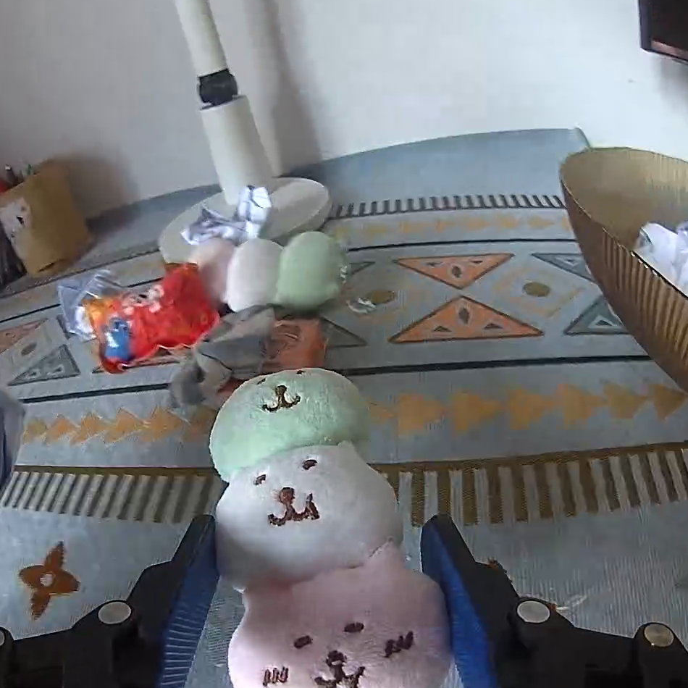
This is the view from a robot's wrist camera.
Which way must the ribbed golden bowl @ (616, 189) move to reach the white cat plush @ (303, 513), left or right?
(A) left (B) right
Answer: A
Is the white cat plush wider than a width of 0.02 m?
(A) No (B) Yes
Answer: B
Moving the white cat plush toward the ribbed golden bowl @ (616, 189): up or down, as seen in the picture?
(A) down (B) up
Answer: B
Would getting the ribbed golden bowl @ (616, 189) to the white cat plush involve moving it closer to the camera or farther from the camera?
(A) farther (B) closer
Answer: B
